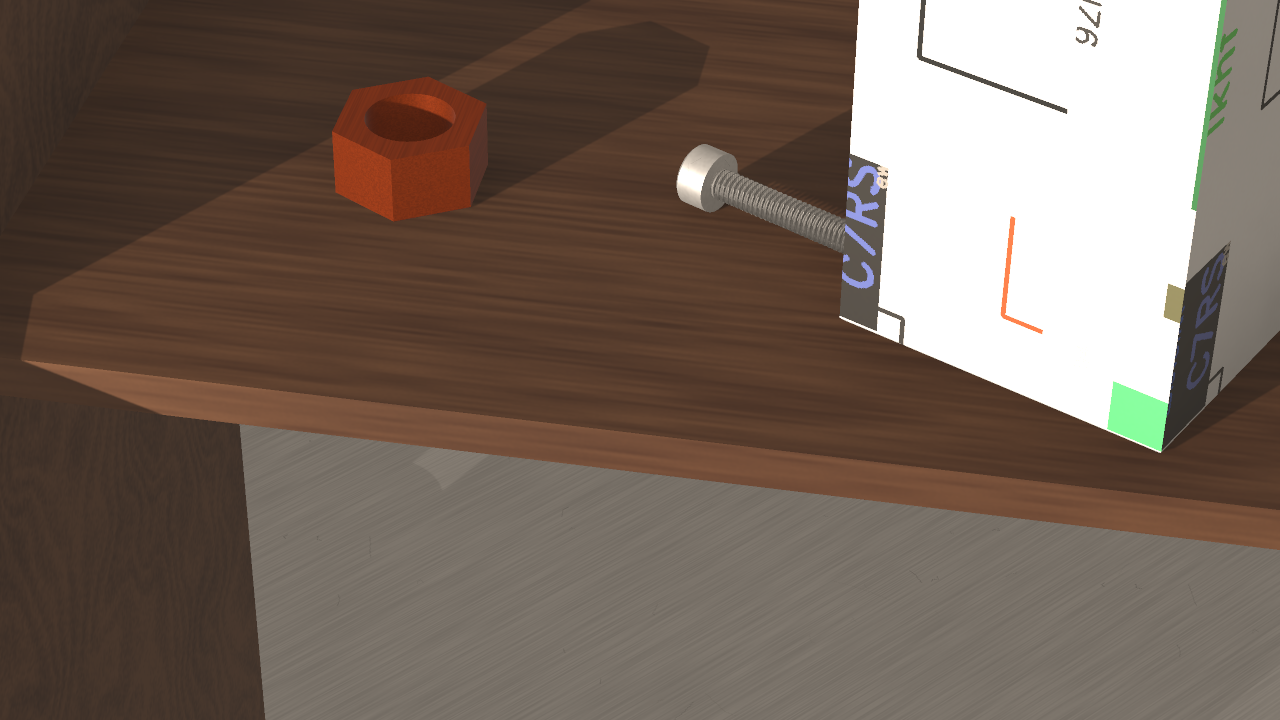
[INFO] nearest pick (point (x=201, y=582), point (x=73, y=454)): point (x=73, y=454)
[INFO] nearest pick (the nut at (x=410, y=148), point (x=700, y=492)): the nut at (x=410, y=148)
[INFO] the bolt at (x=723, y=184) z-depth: 21.4 inches
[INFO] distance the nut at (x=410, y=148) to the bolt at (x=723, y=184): 2.3 inches
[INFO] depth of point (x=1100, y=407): 19.5 inches
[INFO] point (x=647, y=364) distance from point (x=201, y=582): 8.7 inches
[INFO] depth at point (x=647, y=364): 20.1 inches
